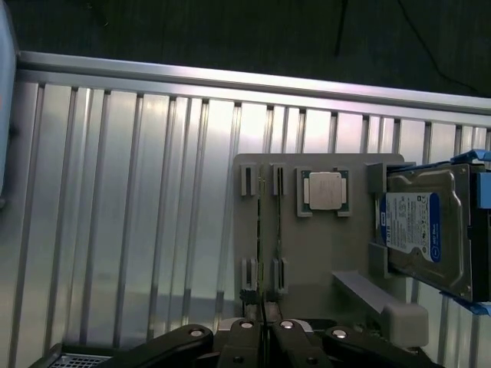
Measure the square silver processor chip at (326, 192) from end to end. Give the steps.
Actual size: about 4.2 cm
Edge pixels: (326, 172), (326, 209)
Apparent size = 209 - 172 = 37 px
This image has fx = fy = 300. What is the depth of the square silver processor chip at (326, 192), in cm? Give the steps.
Depth = focal length * actual size / apparent size = 300 * 4.2 / 37 = 34.1 cm
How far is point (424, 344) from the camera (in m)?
0.22
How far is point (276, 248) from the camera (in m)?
0.36
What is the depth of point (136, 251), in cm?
35.8
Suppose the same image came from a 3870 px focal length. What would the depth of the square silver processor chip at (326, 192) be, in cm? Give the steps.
Depth = focal length * actual size / apparent size = 3870 * 4.2 / 37 = 439.3 cm
